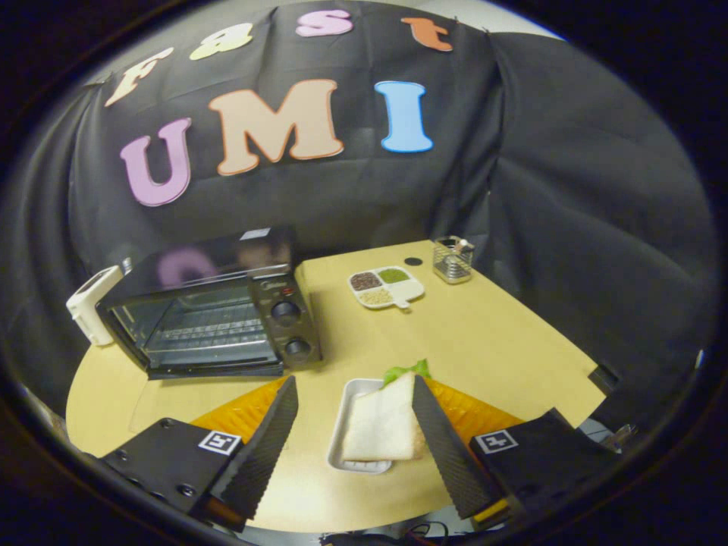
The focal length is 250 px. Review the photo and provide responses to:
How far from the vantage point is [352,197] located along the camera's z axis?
2.259 ft

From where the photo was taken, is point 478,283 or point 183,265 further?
point 478,283

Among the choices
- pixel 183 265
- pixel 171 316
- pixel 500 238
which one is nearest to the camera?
pixel 183 265

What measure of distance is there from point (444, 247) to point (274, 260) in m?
0.40

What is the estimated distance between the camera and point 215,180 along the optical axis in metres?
0.56

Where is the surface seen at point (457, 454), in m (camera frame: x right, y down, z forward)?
(0.033, 0.072, 0.059)

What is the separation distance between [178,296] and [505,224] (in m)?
1.00

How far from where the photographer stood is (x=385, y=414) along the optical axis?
195mm

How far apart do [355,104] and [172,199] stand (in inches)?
24.44

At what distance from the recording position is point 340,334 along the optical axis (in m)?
0.42

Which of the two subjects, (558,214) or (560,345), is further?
(558,214)

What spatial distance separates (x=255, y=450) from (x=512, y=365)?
0.38 meters

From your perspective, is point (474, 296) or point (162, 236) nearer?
point (474, 296)

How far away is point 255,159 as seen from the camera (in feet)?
1.85

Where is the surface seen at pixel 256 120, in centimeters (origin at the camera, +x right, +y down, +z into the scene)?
(-28.5, -47.4, 49.9)

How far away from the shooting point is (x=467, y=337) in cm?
38.8

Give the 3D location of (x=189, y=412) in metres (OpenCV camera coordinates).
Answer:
(-0.262, 0.236, 0.243)

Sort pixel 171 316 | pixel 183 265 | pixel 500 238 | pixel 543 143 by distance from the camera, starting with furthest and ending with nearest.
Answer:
pixel 500 238 > pixel 543 143 > pixel 171 316 > pixel 183 265

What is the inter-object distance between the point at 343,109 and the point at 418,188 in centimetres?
35.9

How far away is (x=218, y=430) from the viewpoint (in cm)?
6.8

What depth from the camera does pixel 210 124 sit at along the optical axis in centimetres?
46.5

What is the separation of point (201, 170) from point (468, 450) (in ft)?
2.62

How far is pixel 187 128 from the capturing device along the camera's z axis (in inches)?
17.56
